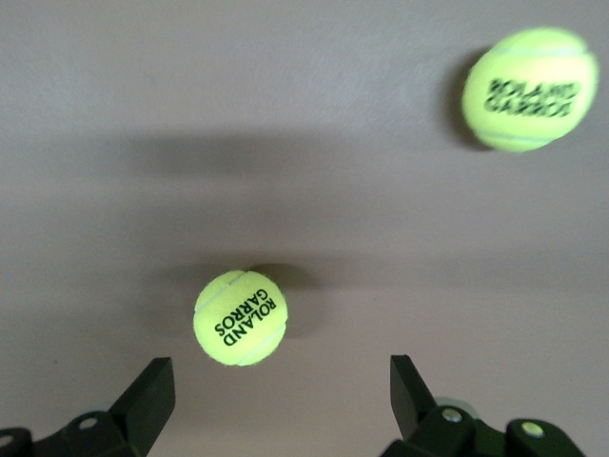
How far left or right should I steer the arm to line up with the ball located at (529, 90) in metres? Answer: right: 0.132 metres
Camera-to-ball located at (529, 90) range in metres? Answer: 0.198 metres
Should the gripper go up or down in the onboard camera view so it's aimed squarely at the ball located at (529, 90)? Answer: up
